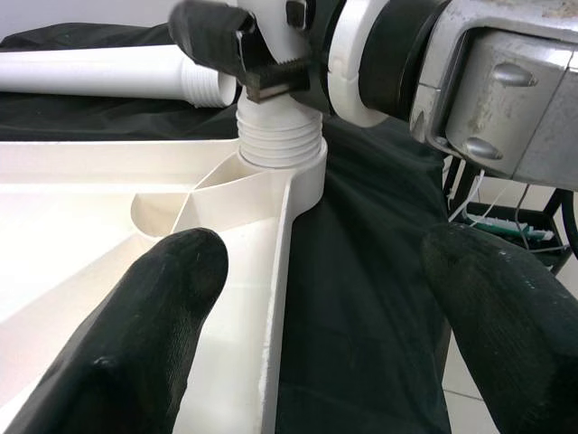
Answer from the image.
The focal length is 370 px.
1. From this vantage point, how far off is the spot at (489, 316), in millimetres?
It's about 71 millimeters away.
2. Using depth, how far is the spot at (489, 316) from the spot at (392, 188), in millimetres?
About 192 millimeters apart.
3. Give the 3D distance separating the spot at (163, 102) and the spot at (287, 353). (Unit: millimetres)
They're about 285 millimeters apart.
